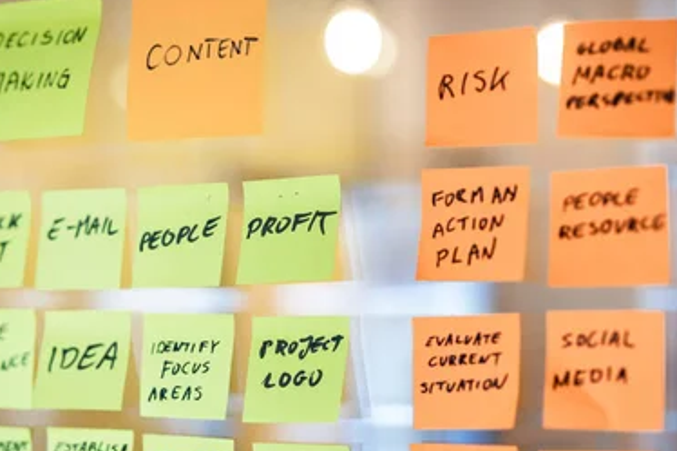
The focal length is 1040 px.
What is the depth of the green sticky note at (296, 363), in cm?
90.4
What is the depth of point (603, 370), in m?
0.84
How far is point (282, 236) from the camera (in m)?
0.91
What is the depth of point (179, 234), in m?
0.94
